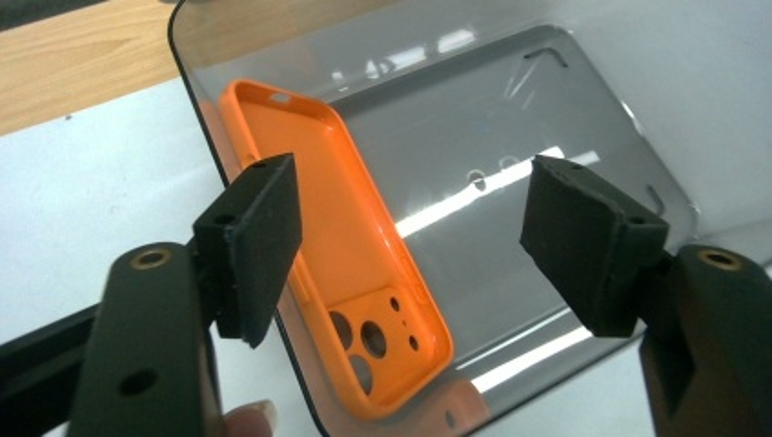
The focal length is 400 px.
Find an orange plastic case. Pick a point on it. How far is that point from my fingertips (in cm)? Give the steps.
Where the fingertips would meet: pixel (403, 201), depth ≈ 10.8 cm
Orange plastic case: pixel (365, 303), depth ≈ 19.6 cm
Ahead = object depth − fingertip depth = 19.6 − 10.8 = 8.8 cm
Right of the fingertips ≈ -1.5 cm
Down from the fingertips ≈ 4.7 cm
Straight-line distance = √(ahead² + right² + down²) = √(8.8² + (-1.5)² + 4.7²) = 10.1 cm
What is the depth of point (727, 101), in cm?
25.4
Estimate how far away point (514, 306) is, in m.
0.208
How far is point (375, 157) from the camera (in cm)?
23.1
